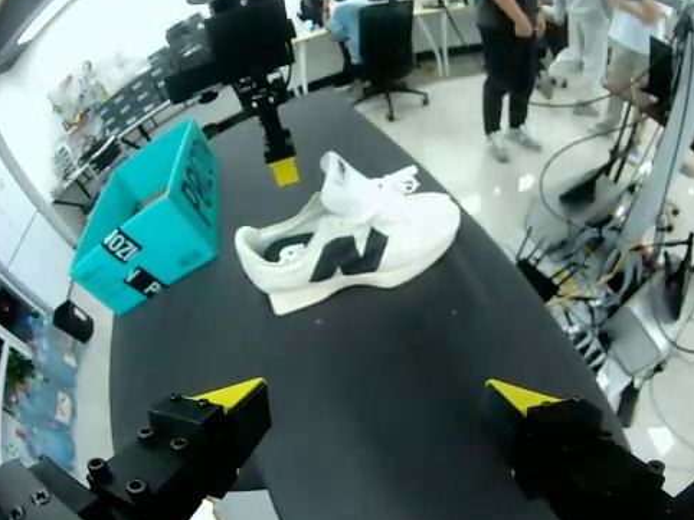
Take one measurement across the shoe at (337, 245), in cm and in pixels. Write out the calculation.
True size ≈ 25.2 cm
Edges: (271, 303), (414, 179)
Size in the image = √((414 - 271)² + (303 - 179)²) = 189 px
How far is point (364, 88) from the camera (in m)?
2.392
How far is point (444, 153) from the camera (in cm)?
181.4
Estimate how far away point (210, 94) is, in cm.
19.5
